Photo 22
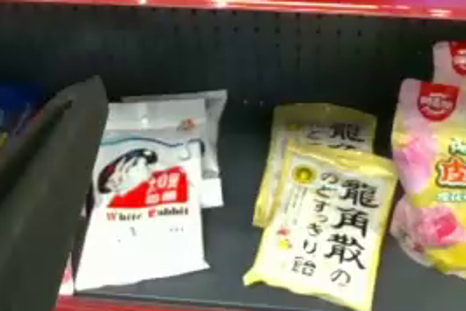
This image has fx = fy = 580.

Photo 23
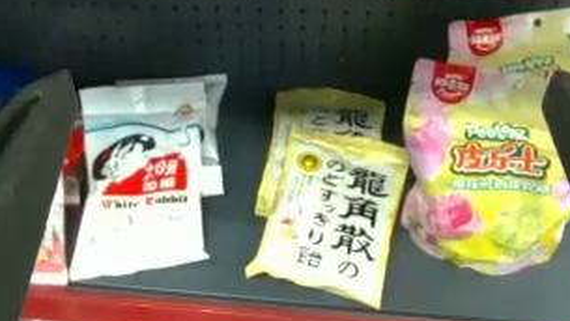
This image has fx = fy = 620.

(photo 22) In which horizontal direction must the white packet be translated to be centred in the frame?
right
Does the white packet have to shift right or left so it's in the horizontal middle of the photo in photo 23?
right
